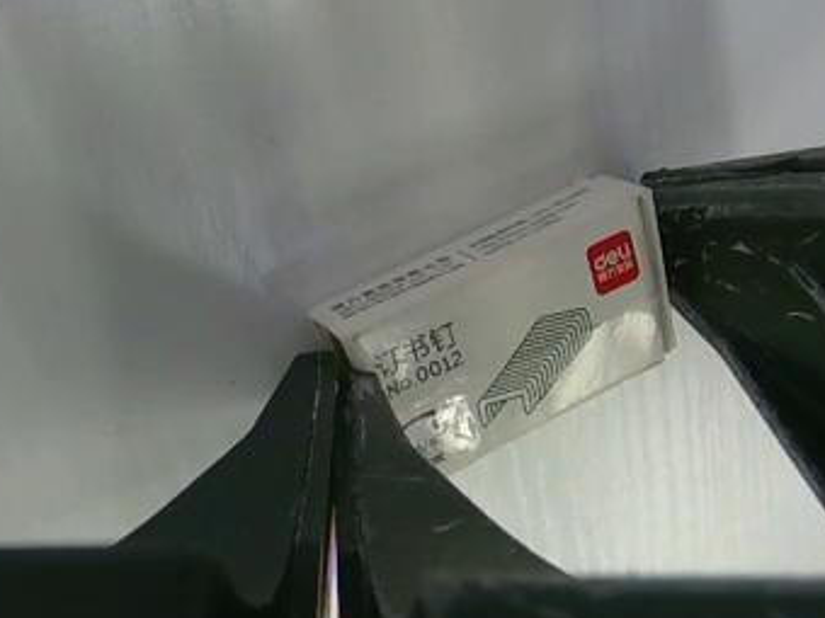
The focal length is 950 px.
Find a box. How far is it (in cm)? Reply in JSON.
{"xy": [515, 323], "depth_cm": 14.0}
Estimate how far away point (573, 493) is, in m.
0.184
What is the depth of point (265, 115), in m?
0.134
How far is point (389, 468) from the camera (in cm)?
9.8
